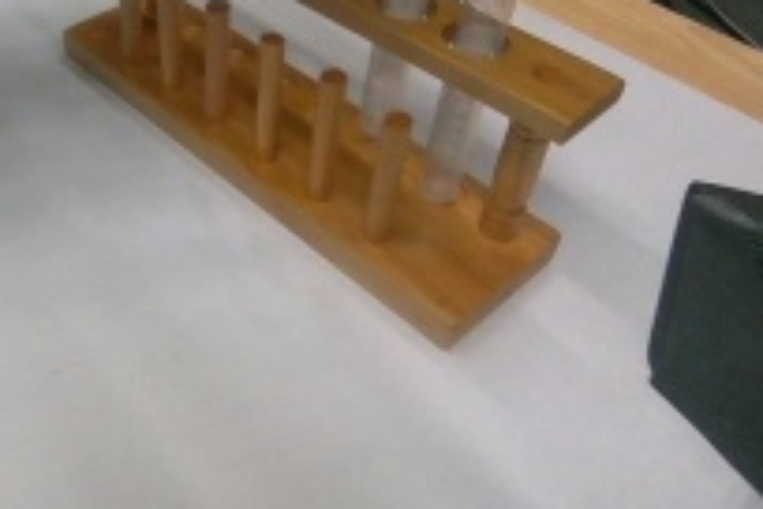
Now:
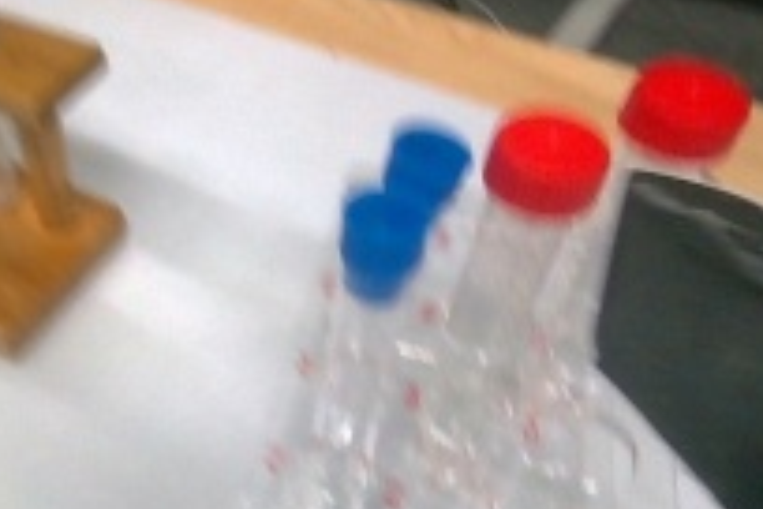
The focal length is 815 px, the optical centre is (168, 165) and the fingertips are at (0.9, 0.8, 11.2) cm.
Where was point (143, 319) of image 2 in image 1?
[574, 345]
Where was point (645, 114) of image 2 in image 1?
out of view
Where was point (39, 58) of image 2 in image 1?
[567, 79]
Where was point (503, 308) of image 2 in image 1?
out of view
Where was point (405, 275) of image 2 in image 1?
out of view
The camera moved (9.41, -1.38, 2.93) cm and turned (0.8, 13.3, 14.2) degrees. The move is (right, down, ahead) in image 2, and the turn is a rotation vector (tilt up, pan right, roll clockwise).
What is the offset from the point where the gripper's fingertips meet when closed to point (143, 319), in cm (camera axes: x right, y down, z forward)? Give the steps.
In image 1: (574, 345)
Lens distortion: small
Corrected for the turn = (574, 345) rotated by (-0.8, -13.3, -14.2) degrees = (391, 267)
Shift in x = 391 − 143 = 248 px
Pixels from centre = 391 − 168 = 223 px
Depth = (focal length × move right − pixels from centre × move ahead) / shift = (815 × 9.41 − 223 × 2.93) / 248 = (7669.15 − 653.39) / 248 = 7015.76 / 248 = 28.3 cm
Right of the camera = (x − centre x) × depth / focal length = (143 − 168) × 28.3 / 815 = -0.9 cm
Down from the camera = (y − centre y) × depth / focal length = (319 − 165) × 28.3 / 815 = 5.3 cm
From the fingertips = (right, down, depth) − fingertips = (-0.9, 5.3, 28.3) − (0.9, 0.8, 11.2) = (-1.8, 4.5, 17.1) cm
Between the fingers? no
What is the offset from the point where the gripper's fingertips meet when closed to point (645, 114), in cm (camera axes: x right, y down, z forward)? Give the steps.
In image 1: out of view, so can't triangulate
Estimated depth ≈ 15.9 cm
Right of the camera = (x − centre x) × depth / focal length = (645 − 168) × 15.9 / 815 = 9.3 cm
Down from the camera = (y − centre y) × depth / focal length = (114 − 165) × 15.9 / 815 = -1.0 cm
From the fingertips = (right, down, depth) − fingertips = (9.3, -1.0, 15.9) − (0.9, 0.8, 11.2) = (8.4, -1.8, 4.7) cm
Between the fingers? no
